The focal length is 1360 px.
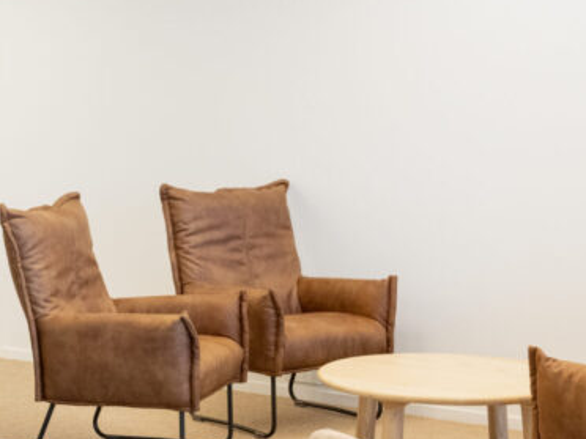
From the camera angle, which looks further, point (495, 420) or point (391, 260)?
point (391, 260)

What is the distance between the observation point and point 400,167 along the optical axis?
624cm

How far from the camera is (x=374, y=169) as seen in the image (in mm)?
6320

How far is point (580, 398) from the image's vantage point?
3820 mm

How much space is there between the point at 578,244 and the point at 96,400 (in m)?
2.16

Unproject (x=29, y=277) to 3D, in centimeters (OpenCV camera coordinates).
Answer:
(-98, 22, 505)

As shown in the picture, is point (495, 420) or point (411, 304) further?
point (411, 304)

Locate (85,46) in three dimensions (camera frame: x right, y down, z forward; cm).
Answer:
(-110, -92, 720)

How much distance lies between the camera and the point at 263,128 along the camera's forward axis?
6.63 metres

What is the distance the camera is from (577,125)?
578 cm

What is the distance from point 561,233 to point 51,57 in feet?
9.90

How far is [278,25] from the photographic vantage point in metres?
6.56

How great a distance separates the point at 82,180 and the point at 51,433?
1.94 m

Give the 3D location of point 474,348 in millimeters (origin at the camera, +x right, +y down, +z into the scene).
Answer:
(804, 572, 6055)

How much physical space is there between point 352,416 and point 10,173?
255cm

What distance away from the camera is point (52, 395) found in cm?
504

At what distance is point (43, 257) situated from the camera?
16.8ft

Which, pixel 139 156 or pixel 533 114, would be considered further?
pixel 139 156

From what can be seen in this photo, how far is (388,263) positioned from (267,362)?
997mm

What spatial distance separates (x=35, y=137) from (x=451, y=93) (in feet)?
8.20

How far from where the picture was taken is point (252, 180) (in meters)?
6.67
